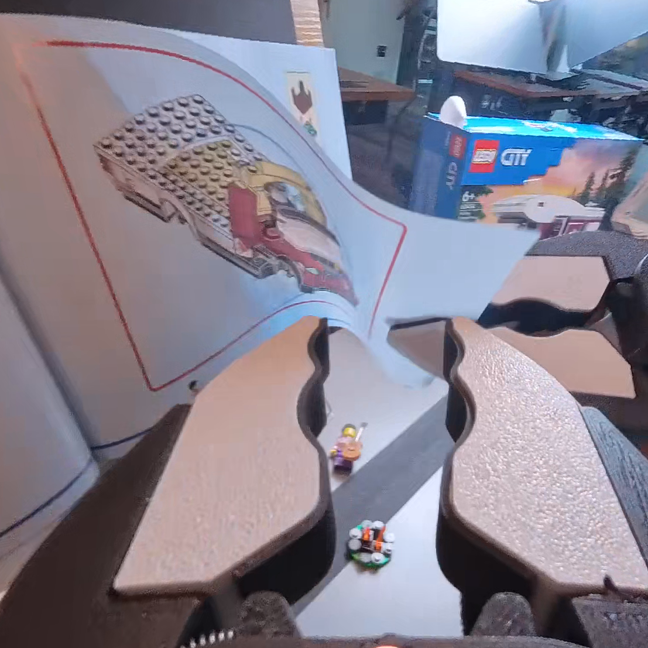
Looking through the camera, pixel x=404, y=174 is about 1667 millimetres away.
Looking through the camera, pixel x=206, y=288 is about 175 millimetres away.
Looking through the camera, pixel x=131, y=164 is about 156 millimetres away.
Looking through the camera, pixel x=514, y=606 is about 54 millimetres away.
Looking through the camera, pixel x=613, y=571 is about 57 millimetres away.
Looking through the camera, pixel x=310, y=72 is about 224 millimetres away.
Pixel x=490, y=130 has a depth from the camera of 438 millimetres.
